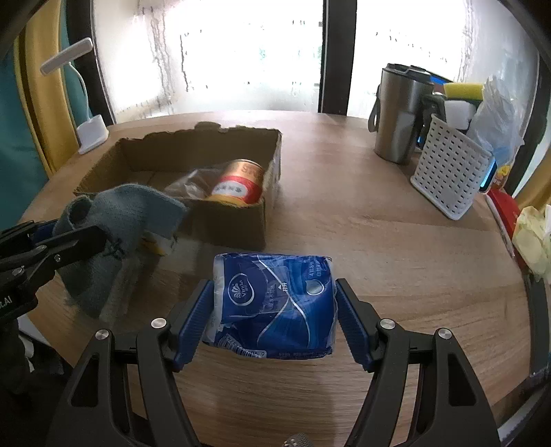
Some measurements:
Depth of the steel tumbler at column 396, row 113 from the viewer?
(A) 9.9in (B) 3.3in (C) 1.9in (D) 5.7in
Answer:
A
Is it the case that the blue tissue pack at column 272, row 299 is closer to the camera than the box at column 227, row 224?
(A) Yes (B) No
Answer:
A
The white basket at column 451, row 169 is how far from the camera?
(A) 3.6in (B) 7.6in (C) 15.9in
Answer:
B
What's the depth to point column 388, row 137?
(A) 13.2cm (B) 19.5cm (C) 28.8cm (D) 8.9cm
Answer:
C
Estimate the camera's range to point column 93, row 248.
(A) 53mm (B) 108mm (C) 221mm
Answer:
B
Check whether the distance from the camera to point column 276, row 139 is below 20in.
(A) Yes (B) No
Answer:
A
